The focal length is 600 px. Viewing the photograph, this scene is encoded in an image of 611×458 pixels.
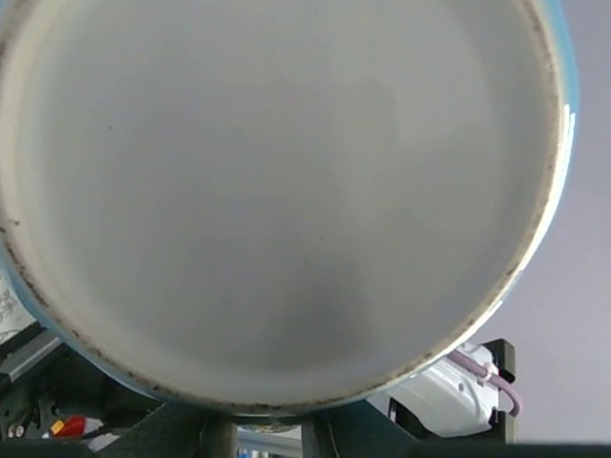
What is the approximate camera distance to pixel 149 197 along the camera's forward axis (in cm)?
7.8

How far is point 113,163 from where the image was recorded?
0.076 meters

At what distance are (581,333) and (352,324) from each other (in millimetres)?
827

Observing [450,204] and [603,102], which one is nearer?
[450,204]

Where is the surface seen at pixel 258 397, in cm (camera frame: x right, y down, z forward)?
(-0.7, 2.6, 9.1)

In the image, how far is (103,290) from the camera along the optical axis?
8.2 cm

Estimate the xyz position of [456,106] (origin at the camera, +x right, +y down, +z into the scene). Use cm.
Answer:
(1.9, -1.5, 7.8)

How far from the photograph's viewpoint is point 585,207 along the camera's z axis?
76.7cm

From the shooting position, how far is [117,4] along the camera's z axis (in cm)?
7.0

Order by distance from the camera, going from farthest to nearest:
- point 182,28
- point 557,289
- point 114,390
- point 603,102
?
point 557,289
point 603,102
point 114,390
point 182,28

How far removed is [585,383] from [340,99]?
885 millimetres

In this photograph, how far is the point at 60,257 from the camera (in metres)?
0.079

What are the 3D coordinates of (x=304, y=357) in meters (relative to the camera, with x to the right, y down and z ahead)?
(0.000, 0.019, 0.088)

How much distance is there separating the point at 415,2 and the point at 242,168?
0.094 ft

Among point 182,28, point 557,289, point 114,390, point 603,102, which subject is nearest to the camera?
point 182,28

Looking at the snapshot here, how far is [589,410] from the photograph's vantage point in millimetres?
846

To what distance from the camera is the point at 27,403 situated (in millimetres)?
539

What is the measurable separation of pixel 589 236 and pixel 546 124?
0.772 m

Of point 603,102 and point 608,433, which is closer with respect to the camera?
point 603,102

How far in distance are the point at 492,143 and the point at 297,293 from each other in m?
0.033

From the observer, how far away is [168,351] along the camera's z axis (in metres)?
0.088

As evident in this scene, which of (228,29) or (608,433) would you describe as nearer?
(228,29)

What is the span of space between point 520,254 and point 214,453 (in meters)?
0.051
